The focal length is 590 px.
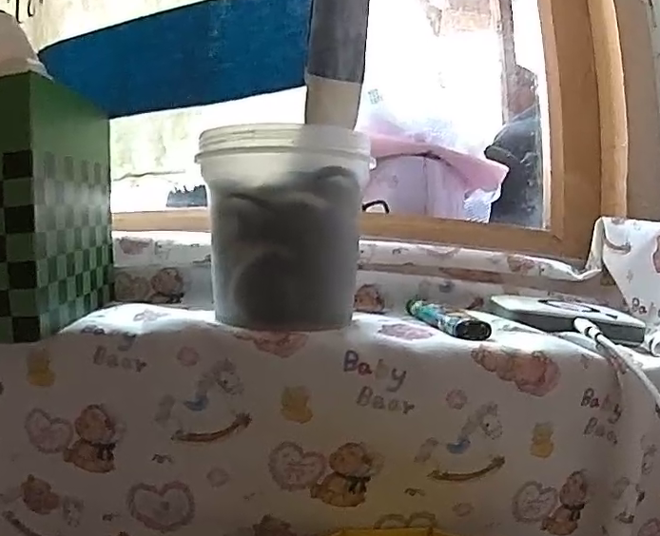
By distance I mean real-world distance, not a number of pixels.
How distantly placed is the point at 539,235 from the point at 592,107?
121 mm

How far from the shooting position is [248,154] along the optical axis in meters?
0.279

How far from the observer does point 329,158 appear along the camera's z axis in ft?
0.932

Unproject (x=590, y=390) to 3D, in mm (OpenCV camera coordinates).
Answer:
(138, 54, 280)

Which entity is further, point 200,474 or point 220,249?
point 220,249

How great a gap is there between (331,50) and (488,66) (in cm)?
25.5

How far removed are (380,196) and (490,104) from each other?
135 mm

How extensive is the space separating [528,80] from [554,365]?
0.296m

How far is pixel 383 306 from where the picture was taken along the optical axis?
1.221ft

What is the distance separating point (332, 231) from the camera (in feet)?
0.958

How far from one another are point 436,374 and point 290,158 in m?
0.123

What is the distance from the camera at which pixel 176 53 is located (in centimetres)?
32.2

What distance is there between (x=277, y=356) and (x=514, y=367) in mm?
116

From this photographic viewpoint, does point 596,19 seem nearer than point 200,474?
No

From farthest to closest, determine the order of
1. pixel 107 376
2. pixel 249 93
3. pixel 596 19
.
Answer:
1. pixel 596 19
2. pixel 249 93
3. pixel 107 376

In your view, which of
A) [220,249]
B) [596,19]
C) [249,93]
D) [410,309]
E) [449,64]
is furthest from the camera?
[449,64]

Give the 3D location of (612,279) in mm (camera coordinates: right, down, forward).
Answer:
(205, -3, 389)

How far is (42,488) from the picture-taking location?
266 mm

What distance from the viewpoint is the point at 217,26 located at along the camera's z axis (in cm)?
30.8

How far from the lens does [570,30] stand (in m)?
0.435

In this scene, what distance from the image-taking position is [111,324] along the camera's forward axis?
27.7 cm

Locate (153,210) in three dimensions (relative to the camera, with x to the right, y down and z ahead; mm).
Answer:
(-125, -44, 409)

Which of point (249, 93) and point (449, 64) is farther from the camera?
point (449, 64)
